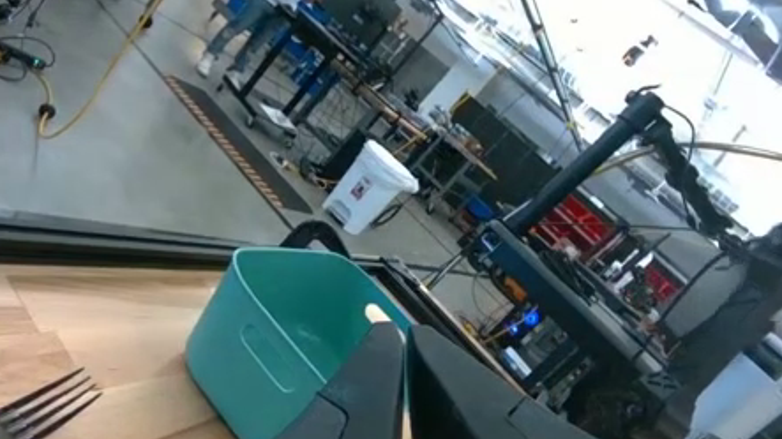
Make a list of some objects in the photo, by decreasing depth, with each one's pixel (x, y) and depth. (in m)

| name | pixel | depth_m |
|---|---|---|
| black desk | [302, 25] | 4.382 |
| white plastic bucket | [375, 177] | 4.085 |
| black desk | [595, 328] | 0.874 |

